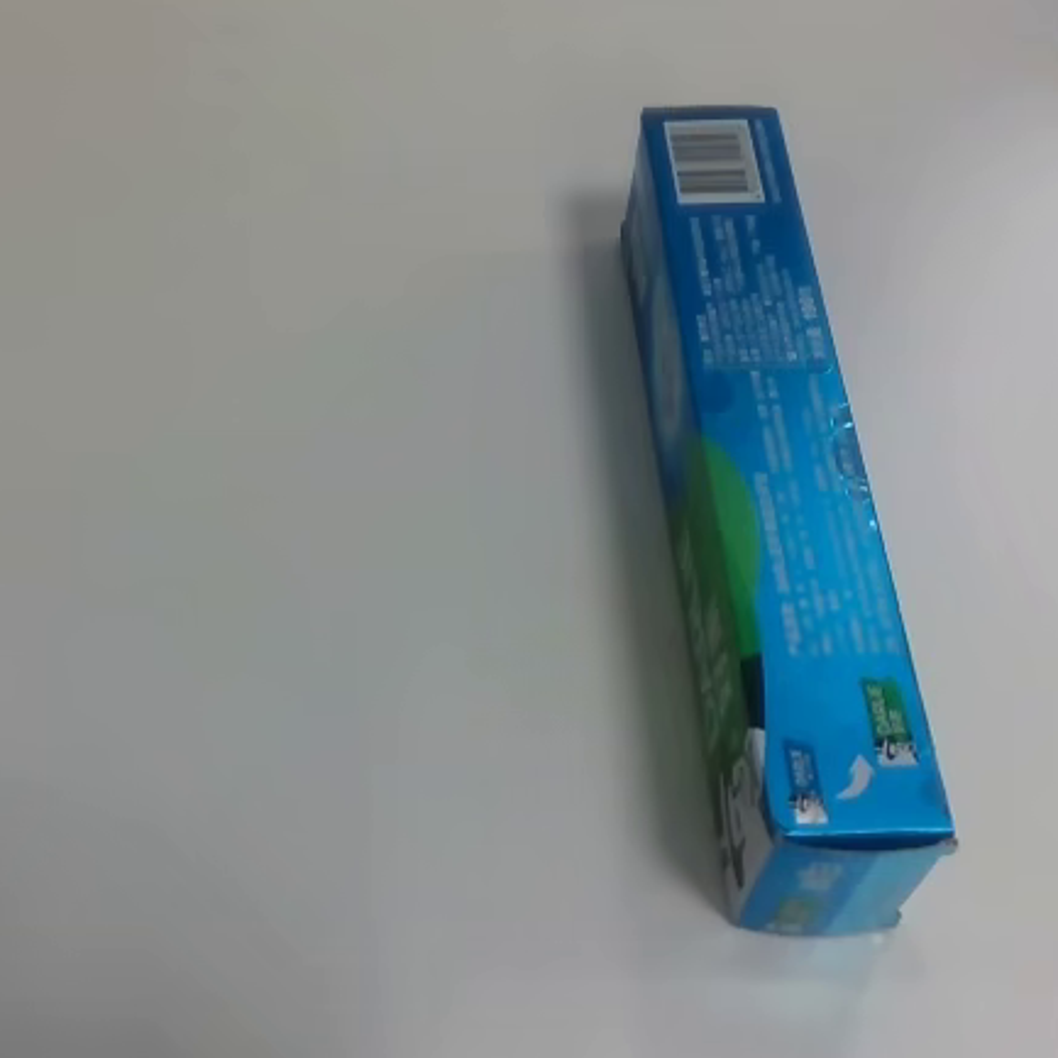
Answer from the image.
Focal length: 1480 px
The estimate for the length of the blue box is 24 cm.
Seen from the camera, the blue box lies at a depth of 38 cm.
